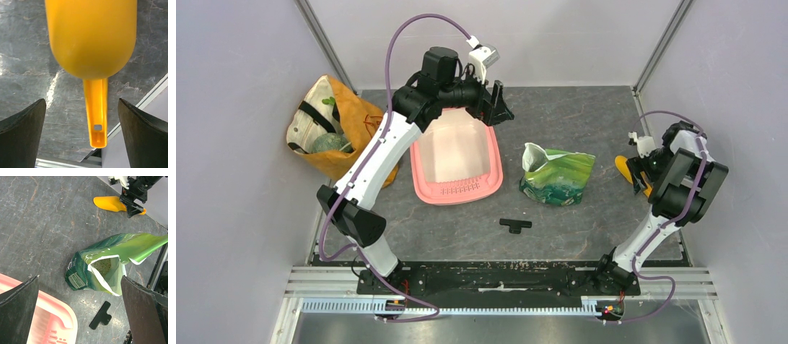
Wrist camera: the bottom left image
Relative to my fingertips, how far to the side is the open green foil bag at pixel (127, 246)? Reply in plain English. 10.4 centimetres to the right, approximately.
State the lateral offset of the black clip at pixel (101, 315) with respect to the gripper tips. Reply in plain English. Just about 6.4 centimetres to the right.
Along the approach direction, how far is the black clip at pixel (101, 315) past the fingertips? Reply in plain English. 9.4 centimetres.
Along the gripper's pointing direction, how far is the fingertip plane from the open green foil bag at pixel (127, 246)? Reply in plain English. The open green foil bag at pixel (127, 246) is 15.8 centimetres ahead.
